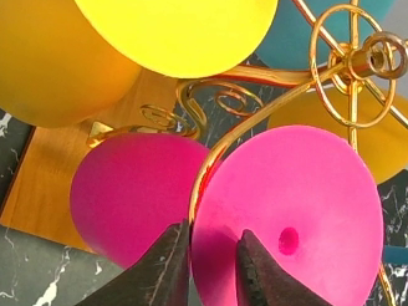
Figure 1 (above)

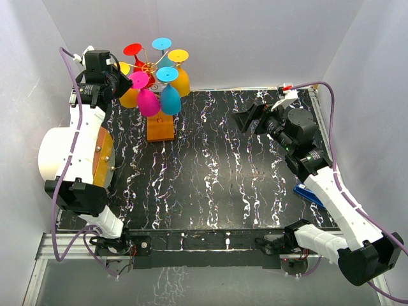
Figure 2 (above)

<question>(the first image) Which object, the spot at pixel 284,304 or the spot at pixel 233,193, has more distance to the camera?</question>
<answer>spot at pixel 233,193</answer>
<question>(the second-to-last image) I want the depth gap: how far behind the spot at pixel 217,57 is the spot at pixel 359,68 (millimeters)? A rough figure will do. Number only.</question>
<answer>64</answer>
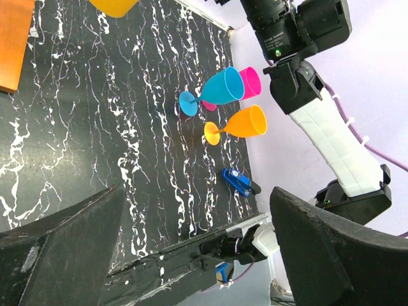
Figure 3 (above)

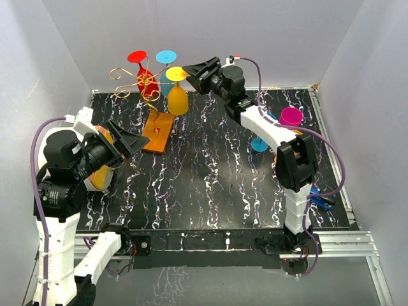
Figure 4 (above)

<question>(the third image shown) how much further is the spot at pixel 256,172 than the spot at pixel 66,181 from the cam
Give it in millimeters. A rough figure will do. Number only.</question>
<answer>497</answer>
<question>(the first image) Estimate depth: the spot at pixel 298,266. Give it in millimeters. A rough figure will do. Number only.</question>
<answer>158</answer>
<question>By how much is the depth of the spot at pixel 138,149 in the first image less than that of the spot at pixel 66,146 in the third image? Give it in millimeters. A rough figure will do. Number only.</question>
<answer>215</answer>
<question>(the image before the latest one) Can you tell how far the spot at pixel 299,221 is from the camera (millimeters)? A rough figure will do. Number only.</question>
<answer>100</answer>
